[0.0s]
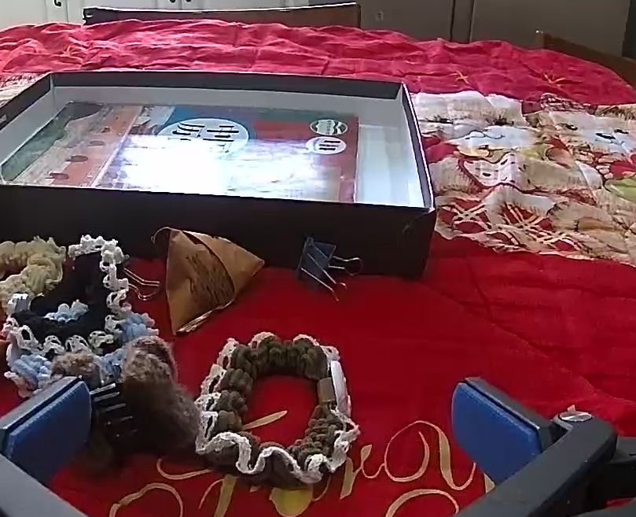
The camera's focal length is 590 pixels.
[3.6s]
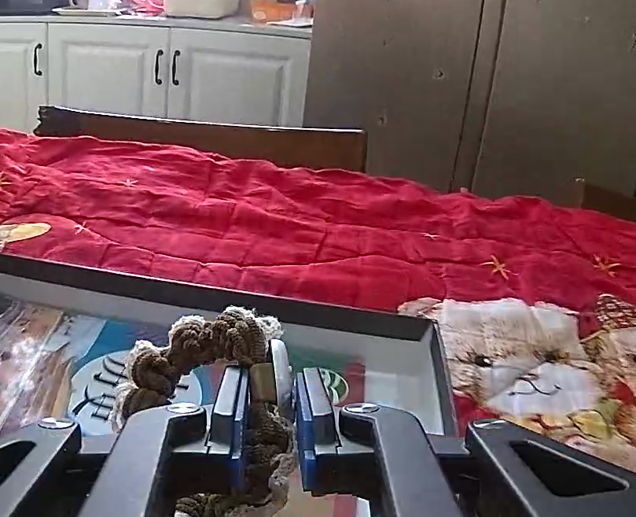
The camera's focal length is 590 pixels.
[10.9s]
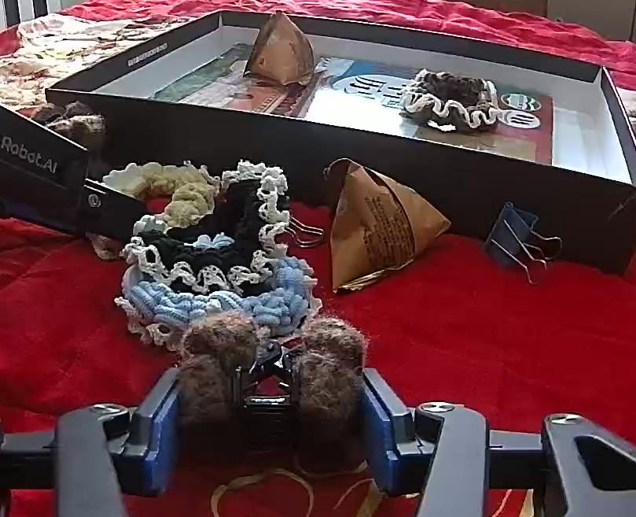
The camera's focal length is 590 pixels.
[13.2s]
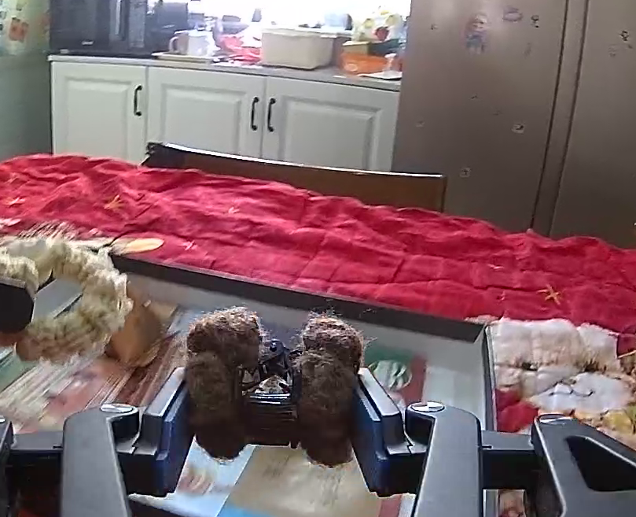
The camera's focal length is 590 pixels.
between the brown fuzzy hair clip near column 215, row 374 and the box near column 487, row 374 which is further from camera The box
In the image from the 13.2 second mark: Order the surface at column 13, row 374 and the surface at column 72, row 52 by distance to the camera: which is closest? The surface at column 13, row 374
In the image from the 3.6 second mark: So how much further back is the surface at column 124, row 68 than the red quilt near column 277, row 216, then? Around 48.4 inches
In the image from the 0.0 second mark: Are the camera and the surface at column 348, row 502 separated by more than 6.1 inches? Yes
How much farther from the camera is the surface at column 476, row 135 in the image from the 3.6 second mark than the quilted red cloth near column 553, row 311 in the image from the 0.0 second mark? 42.7 inches
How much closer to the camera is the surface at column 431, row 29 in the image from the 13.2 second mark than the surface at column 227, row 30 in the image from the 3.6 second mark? 12.8 inches
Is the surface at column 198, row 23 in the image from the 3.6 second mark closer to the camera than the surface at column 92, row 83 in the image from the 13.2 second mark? Yes
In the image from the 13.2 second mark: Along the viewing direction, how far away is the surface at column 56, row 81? Around 80.4 inches
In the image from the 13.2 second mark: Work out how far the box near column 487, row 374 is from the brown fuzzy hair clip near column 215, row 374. Around 10.0 inches
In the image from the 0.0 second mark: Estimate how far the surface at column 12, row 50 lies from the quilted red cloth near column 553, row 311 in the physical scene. Around 27.9 inches
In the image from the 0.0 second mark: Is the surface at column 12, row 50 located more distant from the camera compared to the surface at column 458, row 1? No
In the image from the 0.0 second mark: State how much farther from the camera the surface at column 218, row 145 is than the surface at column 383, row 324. Around 5.7 inches
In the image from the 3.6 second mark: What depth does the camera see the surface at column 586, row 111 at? Around 51.8 inches
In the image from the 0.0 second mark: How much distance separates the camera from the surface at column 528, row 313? Around 11.4 inches
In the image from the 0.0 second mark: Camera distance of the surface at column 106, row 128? Around 17.5 inches
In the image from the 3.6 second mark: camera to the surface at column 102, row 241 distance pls Around 17.2 inches
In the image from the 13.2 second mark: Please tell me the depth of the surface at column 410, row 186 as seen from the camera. Around 31.1 inches
